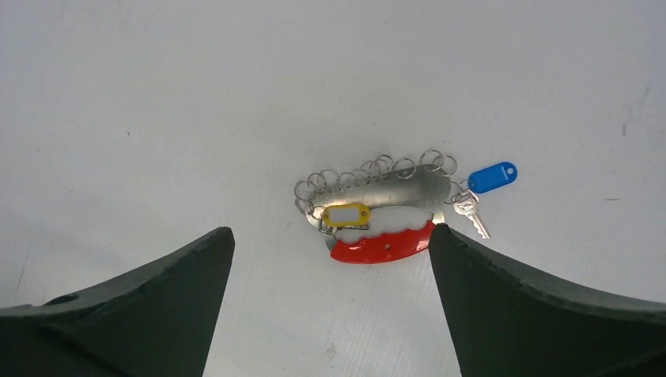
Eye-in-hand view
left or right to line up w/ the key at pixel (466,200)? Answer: right
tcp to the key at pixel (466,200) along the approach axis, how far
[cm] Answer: 12.6 cm
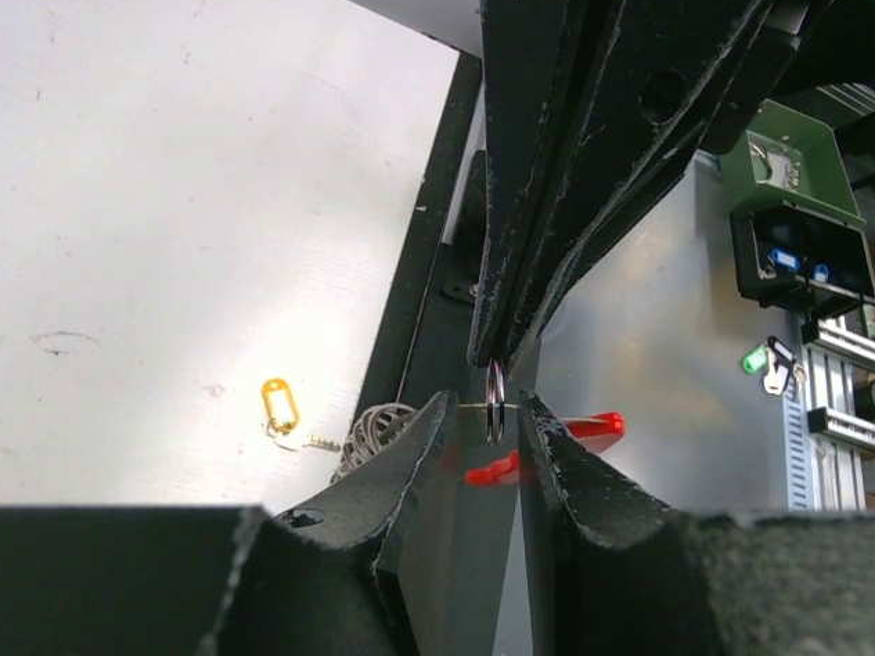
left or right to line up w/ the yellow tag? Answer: left
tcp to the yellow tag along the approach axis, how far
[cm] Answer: 20.4 cm
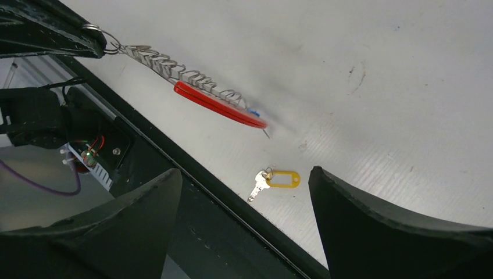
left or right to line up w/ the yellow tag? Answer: right
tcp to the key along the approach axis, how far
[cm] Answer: 10.5 cm
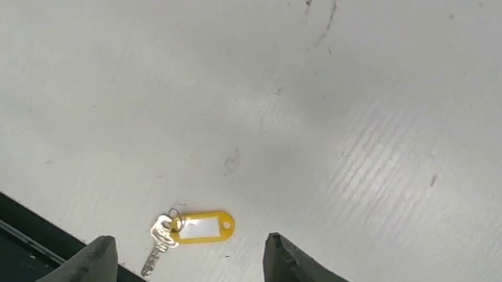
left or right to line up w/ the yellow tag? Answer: right
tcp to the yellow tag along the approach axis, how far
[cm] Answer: 10.7 cm
